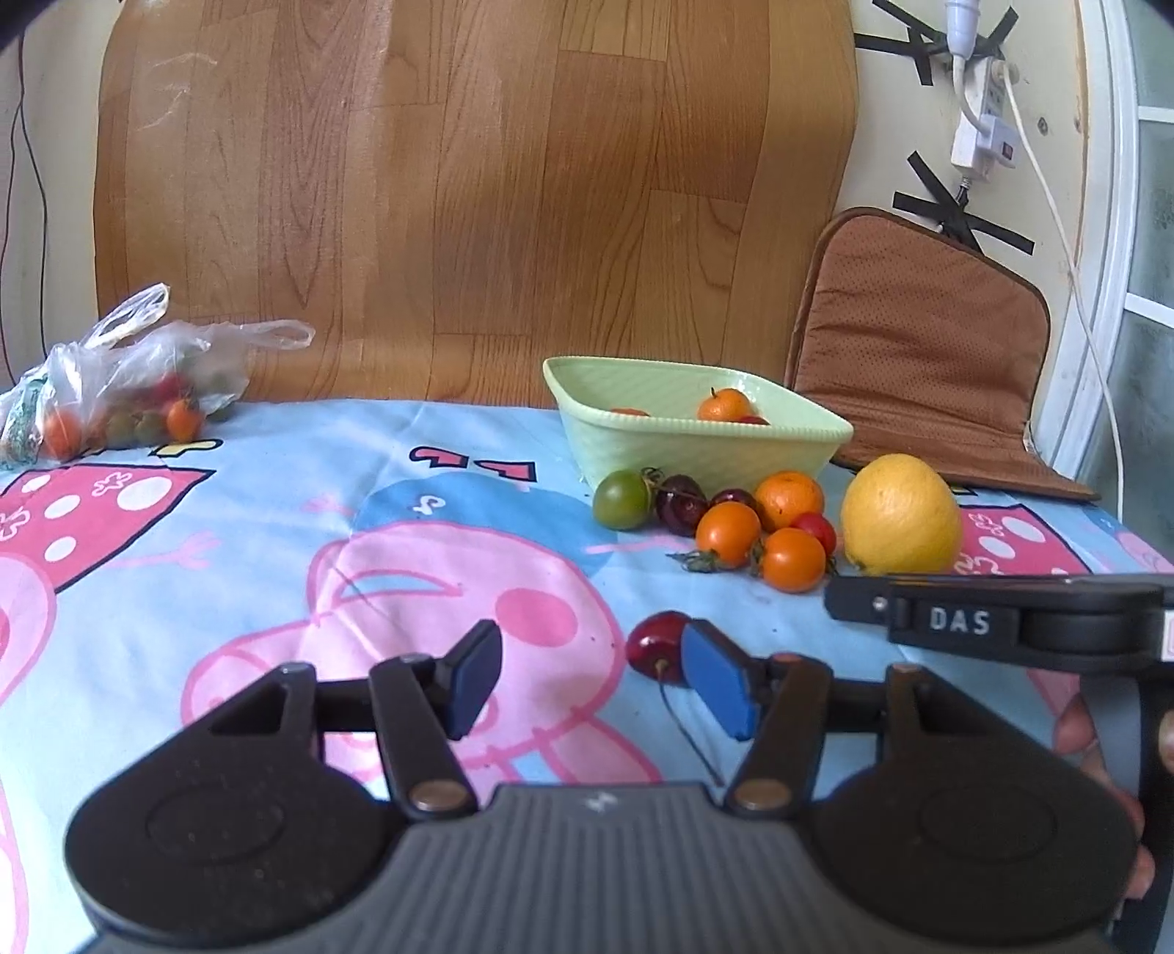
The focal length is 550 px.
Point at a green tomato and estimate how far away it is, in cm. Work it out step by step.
Location: (621, 505)
Edges: (622, 470), (622, 530)
Span in pixels = 530 - 470 = 60 px
Actual span ≈ 2.9 cm
Depth = focal length · actual span / span in pixels = 550 · 2.9 / 60 = 26.6 cm
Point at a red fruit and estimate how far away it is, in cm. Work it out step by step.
Location: (654, 641)
Edges: (653, 680), (659, 612)
Span in pixels = √((659 - 653)² + (680 - 612)²) = 68 px
Actual span ≈ 2.4 cm
Depth = focal length · actual span / span in pixels = 550 · 2.4 / 68 = 19.4 cm
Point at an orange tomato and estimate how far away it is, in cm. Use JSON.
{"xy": [789, 494], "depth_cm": 27.3}
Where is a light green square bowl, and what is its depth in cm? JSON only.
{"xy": [723, 455], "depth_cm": 27.9}
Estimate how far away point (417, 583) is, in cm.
21.6
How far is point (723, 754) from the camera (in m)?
0.156
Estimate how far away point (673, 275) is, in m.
0.460
